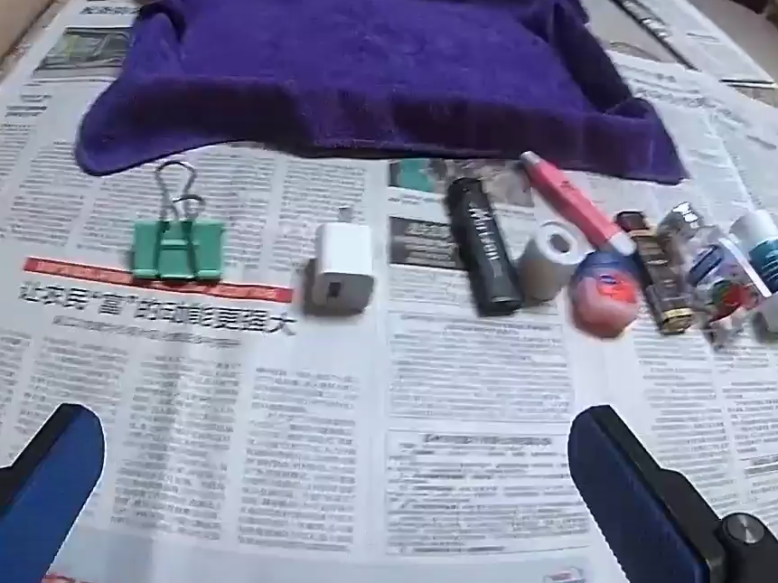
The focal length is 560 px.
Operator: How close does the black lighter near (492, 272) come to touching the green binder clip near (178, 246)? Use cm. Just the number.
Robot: 11.7
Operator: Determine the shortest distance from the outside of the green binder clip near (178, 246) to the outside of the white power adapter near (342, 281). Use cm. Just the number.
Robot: 4.1
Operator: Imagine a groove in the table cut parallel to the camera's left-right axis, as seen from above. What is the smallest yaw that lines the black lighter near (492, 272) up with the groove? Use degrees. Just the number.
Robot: 79
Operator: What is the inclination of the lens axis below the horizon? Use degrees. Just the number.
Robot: 54
